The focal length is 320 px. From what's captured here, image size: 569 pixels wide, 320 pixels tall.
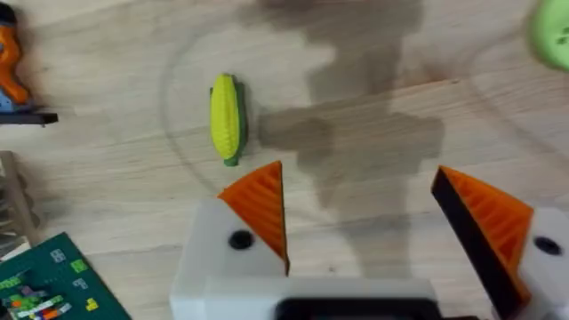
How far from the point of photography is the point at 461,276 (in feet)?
1.245

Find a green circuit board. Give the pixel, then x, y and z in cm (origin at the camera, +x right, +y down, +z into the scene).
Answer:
(53, 284), at (-31.0, 16.5, 44.0)

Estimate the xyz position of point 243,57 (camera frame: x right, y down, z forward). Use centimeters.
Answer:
(-4.0, -10.8, 33.1)

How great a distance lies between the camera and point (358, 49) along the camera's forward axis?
12.48 inches

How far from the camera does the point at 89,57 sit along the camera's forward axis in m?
0.348

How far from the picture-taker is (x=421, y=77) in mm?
318

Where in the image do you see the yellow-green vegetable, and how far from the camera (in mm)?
(226, 117), 320 mm

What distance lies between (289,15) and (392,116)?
144 mm

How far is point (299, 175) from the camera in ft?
1.186

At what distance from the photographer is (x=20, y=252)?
428mm

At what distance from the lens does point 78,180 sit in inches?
15.51

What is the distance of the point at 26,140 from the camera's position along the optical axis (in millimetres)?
386

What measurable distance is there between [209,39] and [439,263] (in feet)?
1.172

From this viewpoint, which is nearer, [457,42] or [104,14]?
[457,42]

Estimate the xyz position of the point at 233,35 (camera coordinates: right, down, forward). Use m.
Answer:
(-0.049, -0.129, 0.326)

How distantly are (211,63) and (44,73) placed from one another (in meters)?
0.192

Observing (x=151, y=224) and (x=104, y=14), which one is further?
(x=151, y=224)

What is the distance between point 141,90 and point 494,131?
370 millimetres

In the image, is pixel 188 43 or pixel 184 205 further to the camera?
pixel 184 205
